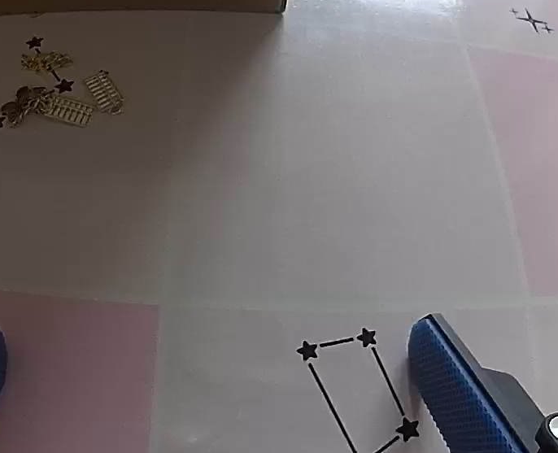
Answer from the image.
Between the spot at pixel (13, 346) and the spot at pixel (507, 171), the object deeper in the scene is the spot at pixel (507, 171).
Between the spot at pixel (52, 137) and the spot at pixel (368, 442), the object deeper in the scene is the spot at pixel (52, 137).
The picture puts the spot at pixel (342, 265) at a depth of 124 mm.
The distance from the camera to the spot at pixel (232, 210) comes out to 126 mm.
Along the camera's viewing axis, the spot at pixel (245, 210) is 127 mm out.
